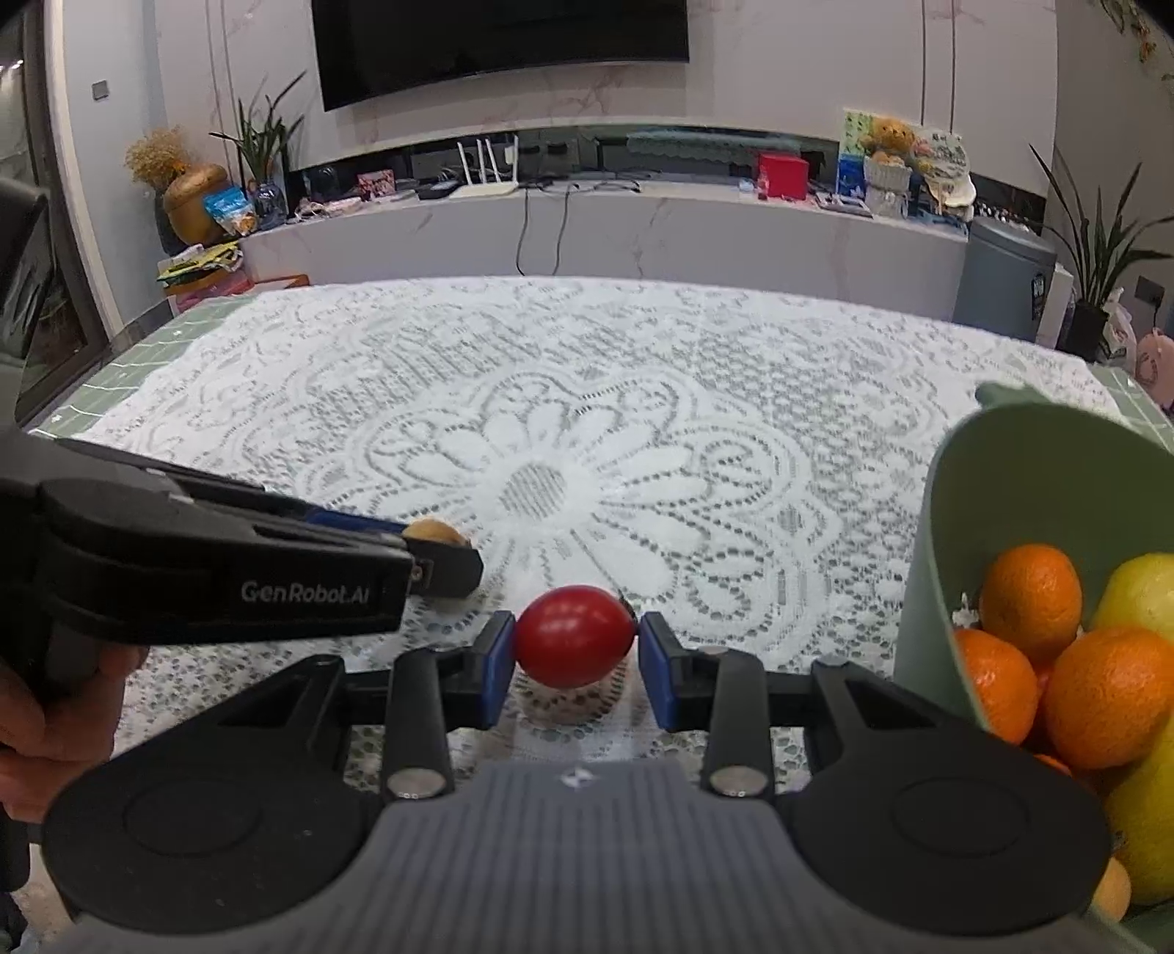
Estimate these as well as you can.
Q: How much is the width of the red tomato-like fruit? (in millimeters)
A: 30 millimeters
